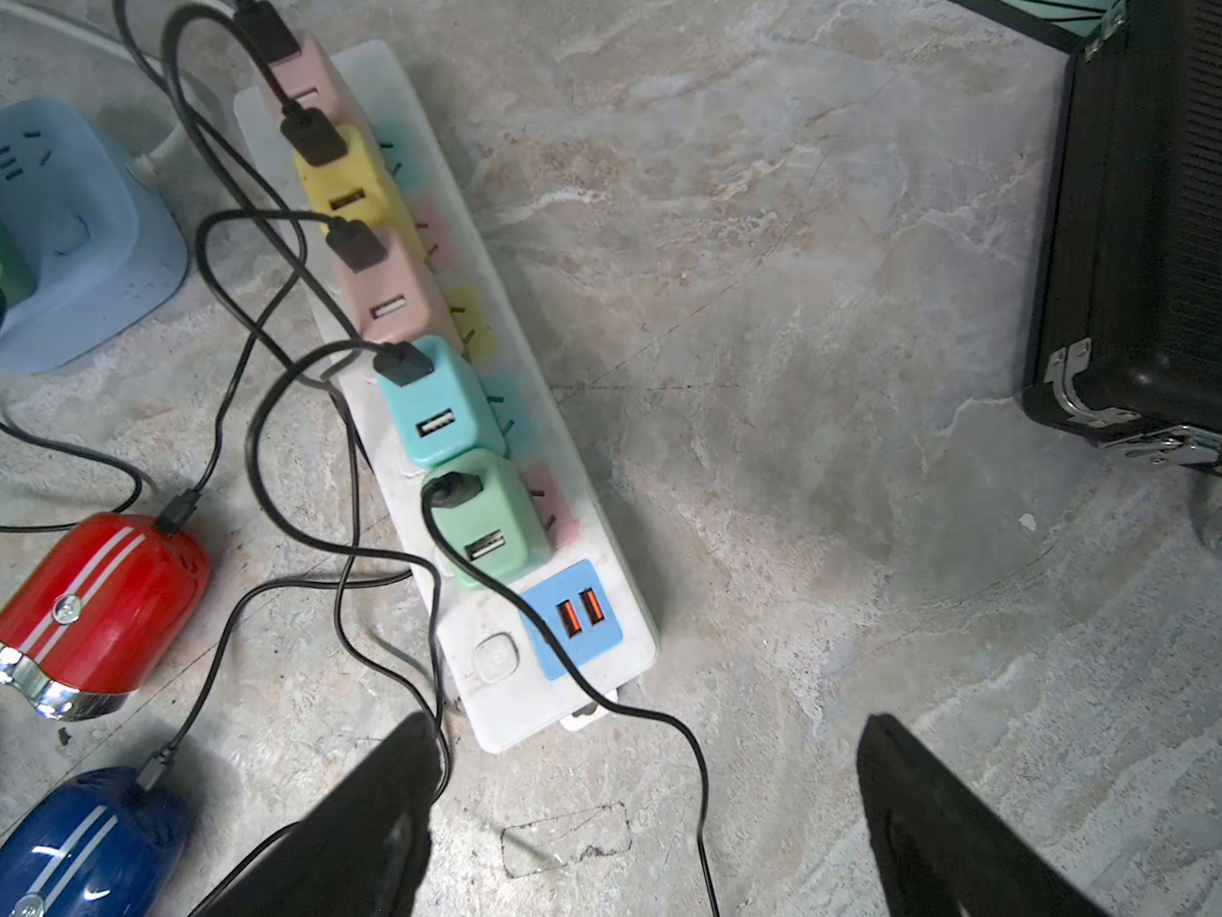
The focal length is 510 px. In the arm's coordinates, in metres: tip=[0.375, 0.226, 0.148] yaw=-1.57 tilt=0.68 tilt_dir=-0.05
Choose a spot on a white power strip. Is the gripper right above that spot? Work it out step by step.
White power strip: at (513, 701)
Where the gripper would land: (629, 652)
Gap right in the image ≈ -0.045 m
Gap up in the image ≈ -0.017 m
Image right, in the arm's axes = (cos(yaw), sin(yaw)) = (cos(-1.57), sin(-1.57)) = (0.001, -1.000)
Image up, in the arm's axes = (-sin(yaw), cos(yaw)) = (1.000, 0.001)
Move = gap right × image right + gap up × image up = -0.045 × (0.001, -1.000) + (-0.017) × (1.000, 0.001) = (-0.017, 0.045) m
New position = tip + move = (0.375, 0.226) + (-0.017, 0.045) = (0.358, 0.271) m
Length of the move = √((-0.017)² + 0.045²) = 0.048 m
Lined up (within 0.02 m)? 0.048 ≥ 0.02, so no
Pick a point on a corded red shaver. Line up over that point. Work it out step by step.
Corded red shaver: at (85, 628)
Where the gripper would land: (629, 652)
Gap right in the image ≈ -0.211 m
Gap up in the image ≈ 0.006 m
Image right, in the arm's axes = (cos(yaw), sin(yaw)) = (cos(-1.57), sin(-1.57)) = (0.001, -1.000)
Image up, in the arm's axes = (-sin(yaw), cos(yaw)) = (1.000, 0.001)
Move = gap right × image right + gap up × image up = -0.211 × (0.001, -1.000) + 0.006 × (1.000, 0.001) = (0.006, 0.211) m
New position = tip + move = (0.375, 0.226) + (0.006, 0.211) = (0.381, 0.437) m
Length of the move = √(0.006² + 0.211²) = 0.211 m
Lined up already (within 0.02 m)? 0.211 ≥ 0.02, so no
